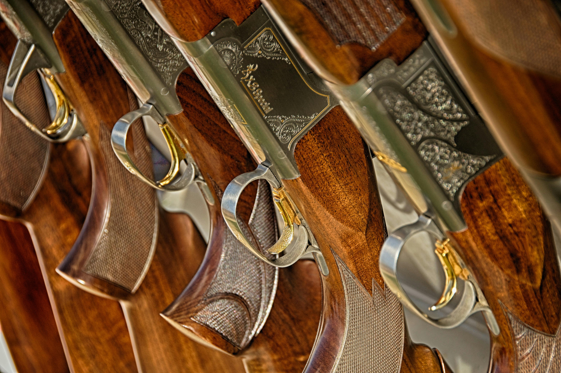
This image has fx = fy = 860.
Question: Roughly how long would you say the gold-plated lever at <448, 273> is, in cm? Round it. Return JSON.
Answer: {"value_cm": 4}

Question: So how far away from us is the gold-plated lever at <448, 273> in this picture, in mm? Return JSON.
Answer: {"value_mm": 506}

